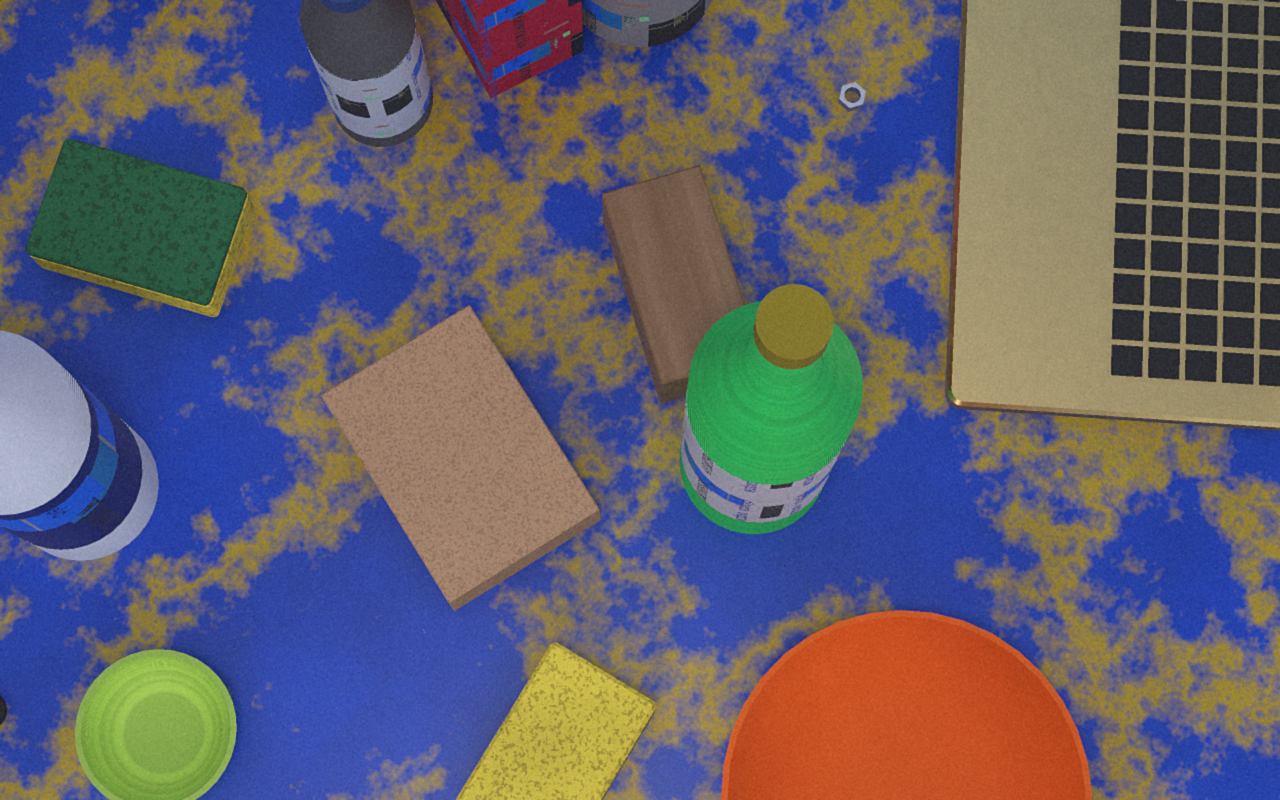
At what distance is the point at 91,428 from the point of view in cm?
102.4

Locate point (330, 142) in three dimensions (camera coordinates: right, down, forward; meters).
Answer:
(-0.164, -0.136, 1.207)

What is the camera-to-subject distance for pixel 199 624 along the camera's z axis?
3.789 ft

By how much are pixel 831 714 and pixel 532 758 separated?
0.15m

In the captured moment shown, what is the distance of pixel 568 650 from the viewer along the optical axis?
1.12 m

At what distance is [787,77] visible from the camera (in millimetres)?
1216

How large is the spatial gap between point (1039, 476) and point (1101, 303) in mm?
95

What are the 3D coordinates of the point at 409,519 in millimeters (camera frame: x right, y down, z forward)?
(-114, 59, 1130)

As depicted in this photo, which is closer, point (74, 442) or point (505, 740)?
point (74, 442)

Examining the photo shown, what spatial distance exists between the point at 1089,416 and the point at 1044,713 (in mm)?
159

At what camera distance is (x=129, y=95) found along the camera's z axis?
1212 millimetres

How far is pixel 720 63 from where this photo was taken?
1.22 meters

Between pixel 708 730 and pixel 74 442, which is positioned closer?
pixel 74 442

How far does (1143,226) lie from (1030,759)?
283mm

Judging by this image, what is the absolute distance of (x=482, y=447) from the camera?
3.731 ft

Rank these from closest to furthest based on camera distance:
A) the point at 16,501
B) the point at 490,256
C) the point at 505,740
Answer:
the point at 16,501
the point at 505,740
the point at 490,256

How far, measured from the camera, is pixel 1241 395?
1.17 meters
